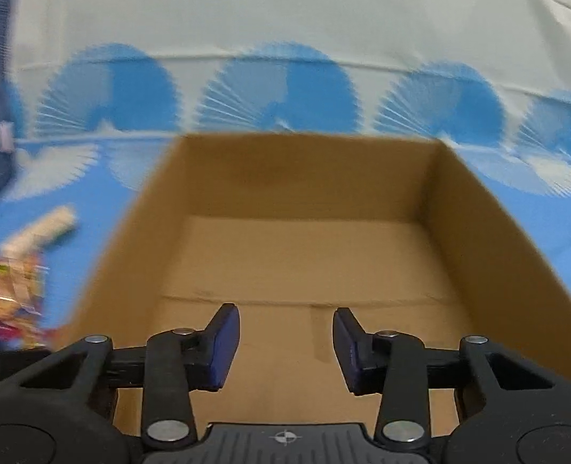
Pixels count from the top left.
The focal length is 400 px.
From this vantage point, how far off is the point at (259, 324)?
(1) 1996 millimeters
(2) 1042 millimeters
(3) 544 millimeters
(4) 284 millimeters
(4)
Quick one: depth of the point at (298, 125)?
(1) 643 millimeters
(2) 419 millimeters
(1)
For this image, determine the depth of the point at (274, 120).
(1) 148 millimeters
(2) 638 millimeters
(3) 240 millimeters
(4) 392 millimeters
(2)
Range to the point at (494, 144)?
(1) 319 millimeters
(2) 669 millimeters
(2)
Tell me the distance from the camera to the point at (16, 256).
(1) 709 millimeters
(2) 329 millimeters
(3) 153 millimeters
(2)
Camera-wise, the point at (62, 354) or the point at (382, 39), which is closer?
(1) the point at (62, 354)
(2) the point at (382, 39)
(1)
distance from the point at (62, 354) to the point at (298, 125)?
(1) 1295 millimeters
(2) 603 millimeters
(3) 2783 millimeters
(4) 5980 millimeters
(2)
